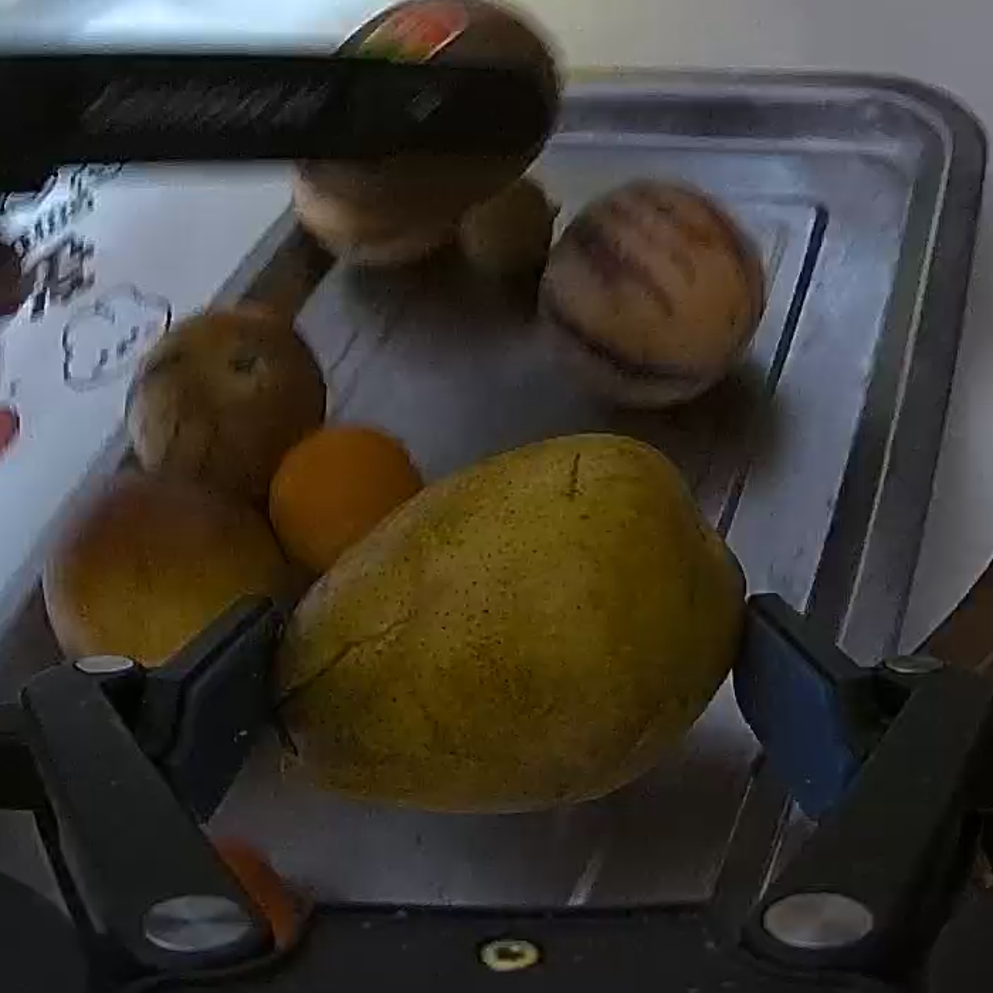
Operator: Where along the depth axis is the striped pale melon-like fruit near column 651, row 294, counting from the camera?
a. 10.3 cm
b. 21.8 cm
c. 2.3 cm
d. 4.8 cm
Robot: b.
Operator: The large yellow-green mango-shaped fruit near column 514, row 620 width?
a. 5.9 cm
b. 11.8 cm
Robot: a.
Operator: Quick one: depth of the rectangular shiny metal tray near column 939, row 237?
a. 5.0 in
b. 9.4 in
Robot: b.
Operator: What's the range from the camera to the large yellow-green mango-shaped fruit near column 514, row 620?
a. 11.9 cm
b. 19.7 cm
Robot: a.
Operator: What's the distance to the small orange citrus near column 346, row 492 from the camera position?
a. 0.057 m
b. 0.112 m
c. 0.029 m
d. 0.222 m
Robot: d.
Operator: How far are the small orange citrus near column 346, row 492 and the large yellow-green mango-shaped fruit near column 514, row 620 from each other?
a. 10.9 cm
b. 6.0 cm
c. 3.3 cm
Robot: a.
